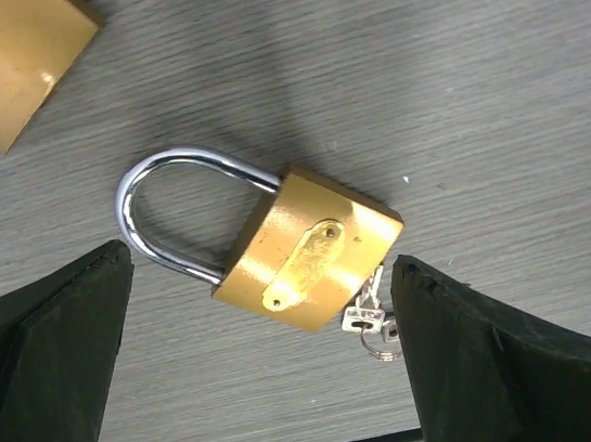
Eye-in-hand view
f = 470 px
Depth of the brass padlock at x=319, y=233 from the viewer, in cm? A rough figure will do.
17 centimetres.

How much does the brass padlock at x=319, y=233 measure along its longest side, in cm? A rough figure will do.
10 centimetres.

